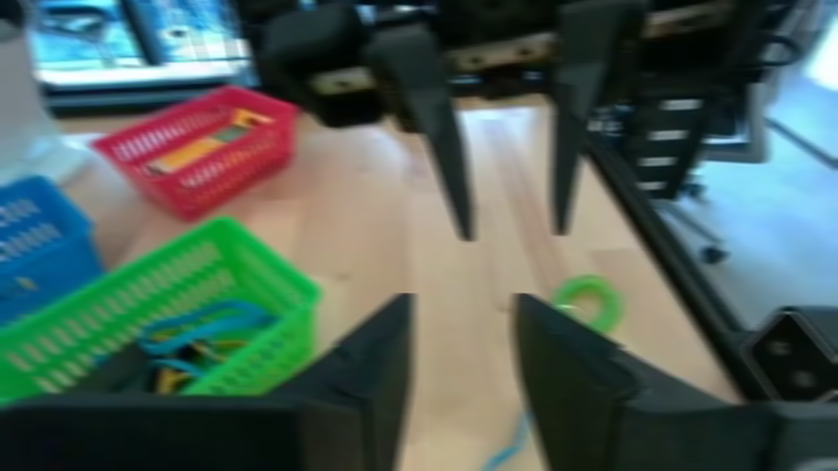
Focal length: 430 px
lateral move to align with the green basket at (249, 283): 13.6 cm left.
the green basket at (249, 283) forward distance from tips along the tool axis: 18.0 cm.
